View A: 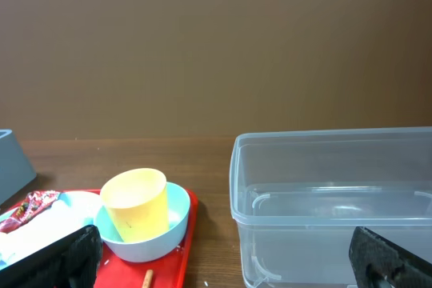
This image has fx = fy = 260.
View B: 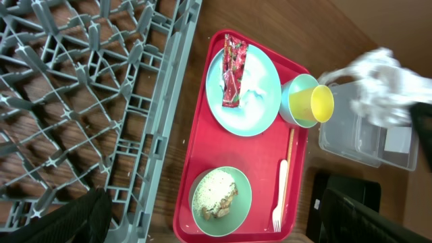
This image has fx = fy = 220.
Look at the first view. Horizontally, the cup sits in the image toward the left.
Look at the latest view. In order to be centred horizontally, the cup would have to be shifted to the left.
